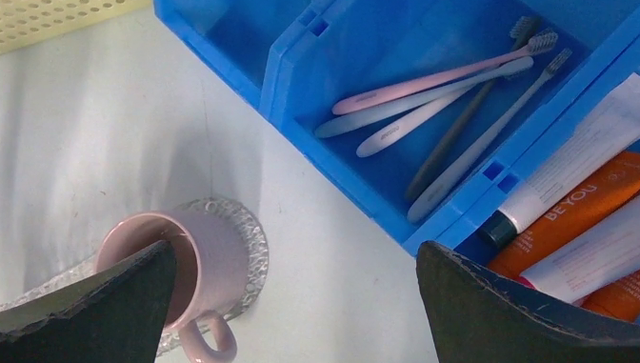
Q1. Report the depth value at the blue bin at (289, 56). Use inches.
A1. approx. 10.7 inches

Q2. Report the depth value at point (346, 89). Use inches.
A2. approx. 14.3 inches

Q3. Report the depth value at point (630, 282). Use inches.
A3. approx. 11.4 inches

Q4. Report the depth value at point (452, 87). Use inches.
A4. approx. 13.7 inches

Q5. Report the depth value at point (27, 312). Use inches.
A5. approx. 3.0 inches

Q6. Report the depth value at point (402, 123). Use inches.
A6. approx. 13.8 inches

